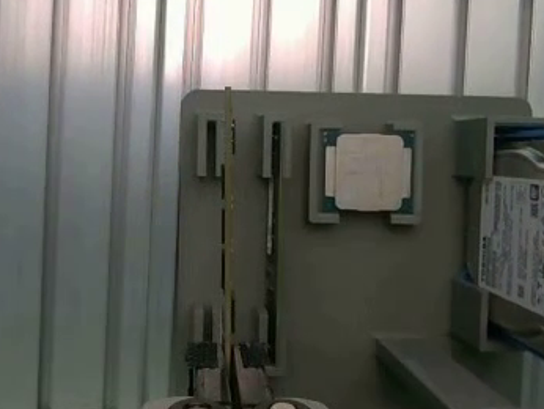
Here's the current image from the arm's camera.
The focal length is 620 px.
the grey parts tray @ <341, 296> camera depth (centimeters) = 37
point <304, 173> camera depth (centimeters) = 36
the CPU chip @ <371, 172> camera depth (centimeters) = 36
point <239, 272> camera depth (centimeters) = 36
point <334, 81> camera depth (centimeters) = 37
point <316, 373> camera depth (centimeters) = 37
